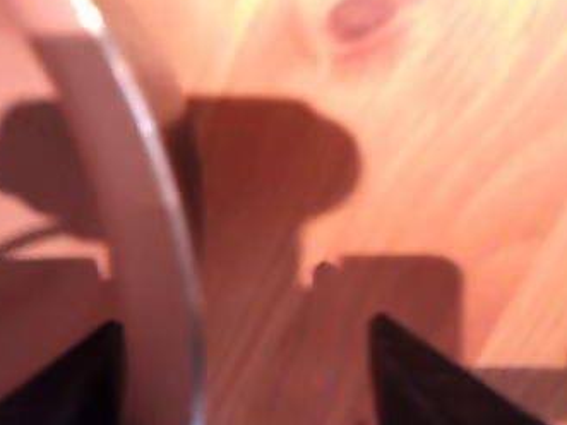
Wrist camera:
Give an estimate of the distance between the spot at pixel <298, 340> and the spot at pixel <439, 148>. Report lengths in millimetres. 65 millimetres.
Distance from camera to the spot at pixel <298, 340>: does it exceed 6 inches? Yes.
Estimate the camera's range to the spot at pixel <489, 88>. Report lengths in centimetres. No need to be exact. 20 centimetres.
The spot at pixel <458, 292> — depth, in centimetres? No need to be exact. 21 centimetres.
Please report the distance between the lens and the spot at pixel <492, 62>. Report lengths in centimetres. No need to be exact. 20 centimetres.
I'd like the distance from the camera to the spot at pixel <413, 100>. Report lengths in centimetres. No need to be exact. 20 centimetres.
